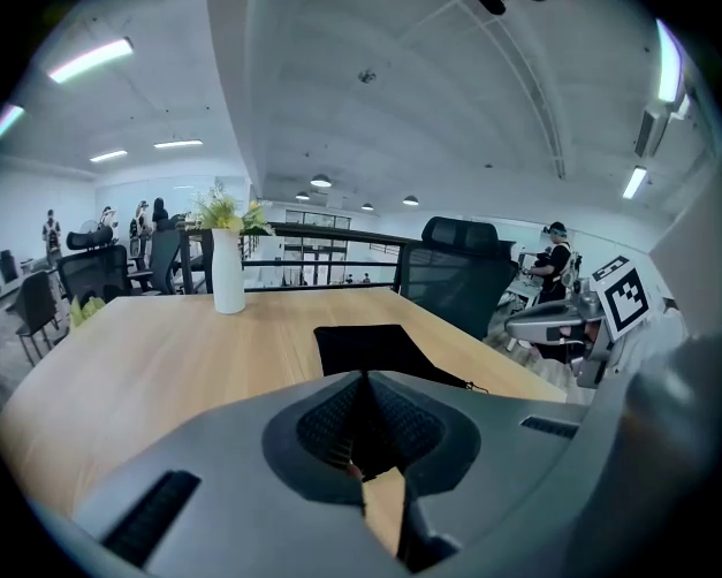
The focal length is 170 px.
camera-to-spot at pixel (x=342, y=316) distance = 52.6 cm.
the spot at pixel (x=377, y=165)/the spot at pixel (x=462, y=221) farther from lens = The spot at pixel (x=377, y=165).
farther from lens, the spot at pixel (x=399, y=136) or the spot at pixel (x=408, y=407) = The spot at pixel (x=399, y=136).
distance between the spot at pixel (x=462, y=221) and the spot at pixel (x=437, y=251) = 20.1 cm.
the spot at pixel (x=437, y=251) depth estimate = 78.8 cm.
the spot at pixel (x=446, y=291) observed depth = 76.4 cm.
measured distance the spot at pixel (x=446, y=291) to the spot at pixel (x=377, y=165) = 478.2 cm.
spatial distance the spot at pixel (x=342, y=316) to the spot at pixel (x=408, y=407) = 46.3 cm.
